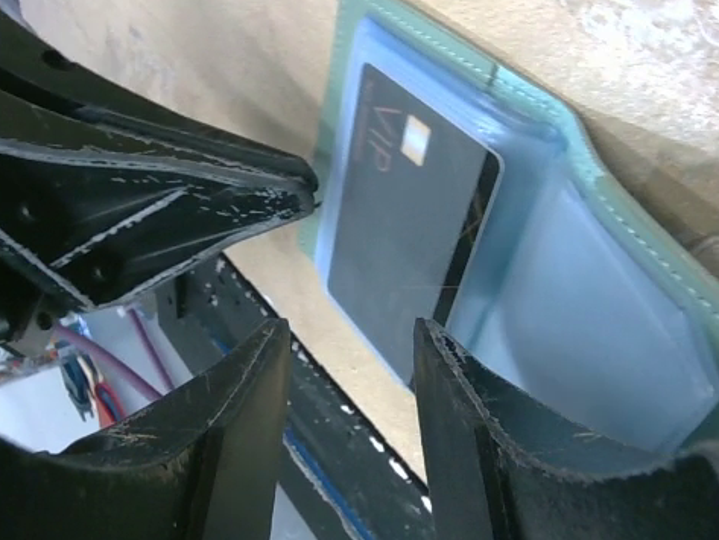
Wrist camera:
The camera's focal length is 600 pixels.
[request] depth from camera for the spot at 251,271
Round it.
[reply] Around 0.29 metres.
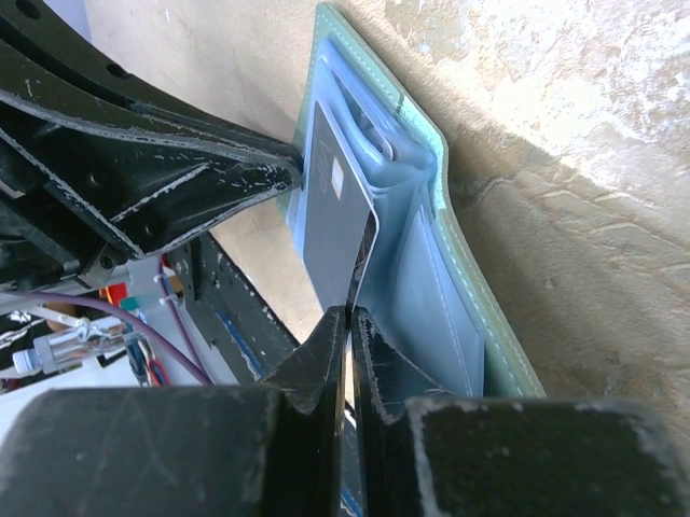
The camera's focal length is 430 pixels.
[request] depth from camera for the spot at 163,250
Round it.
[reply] Around 0.19 metres.
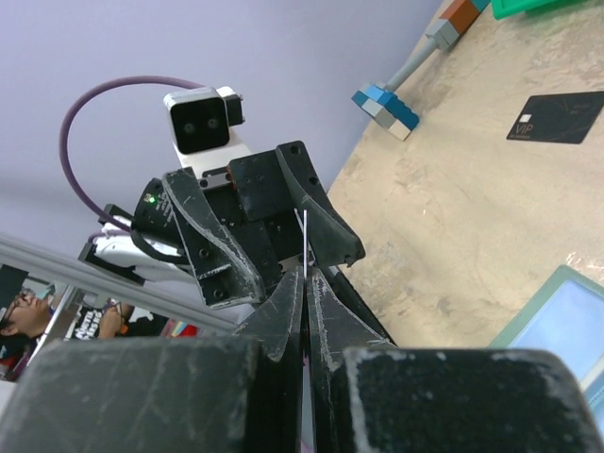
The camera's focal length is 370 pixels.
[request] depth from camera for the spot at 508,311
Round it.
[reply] Around 0.32 metres.
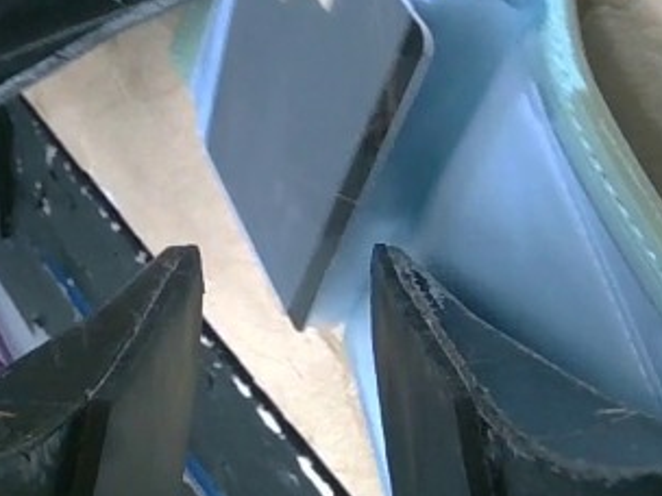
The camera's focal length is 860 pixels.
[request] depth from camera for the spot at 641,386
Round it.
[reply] Around 0.11 metres.
